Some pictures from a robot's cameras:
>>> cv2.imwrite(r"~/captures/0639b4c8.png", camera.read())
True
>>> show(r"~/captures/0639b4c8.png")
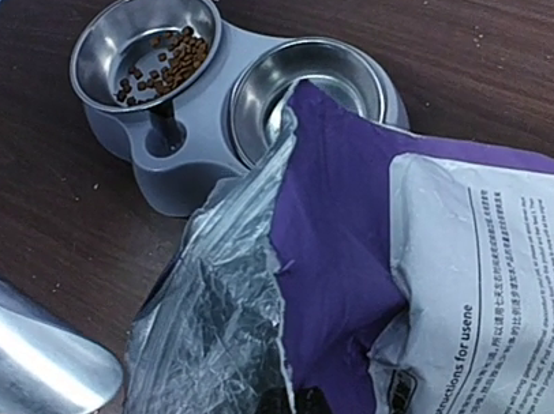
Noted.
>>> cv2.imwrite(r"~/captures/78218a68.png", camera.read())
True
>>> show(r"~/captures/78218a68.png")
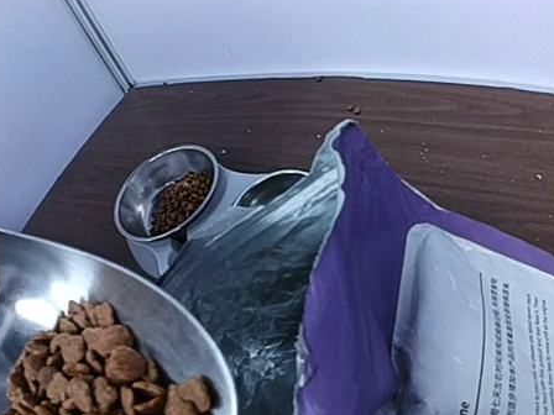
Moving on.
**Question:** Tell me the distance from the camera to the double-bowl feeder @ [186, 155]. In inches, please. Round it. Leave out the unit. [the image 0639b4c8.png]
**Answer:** 13

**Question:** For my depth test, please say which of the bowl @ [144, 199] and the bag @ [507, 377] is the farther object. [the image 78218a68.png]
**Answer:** bowl

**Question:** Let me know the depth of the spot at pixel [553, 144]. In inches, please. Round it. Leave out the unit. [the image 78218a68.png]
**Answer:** 16

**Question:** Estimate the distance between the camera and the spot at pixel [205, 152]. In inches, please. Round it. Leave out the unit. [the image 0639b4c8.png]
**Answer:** 13

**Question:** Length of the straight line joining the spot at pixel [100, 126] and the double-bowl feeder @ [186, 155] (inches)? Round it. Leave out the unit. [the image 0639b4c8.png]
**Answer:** 4

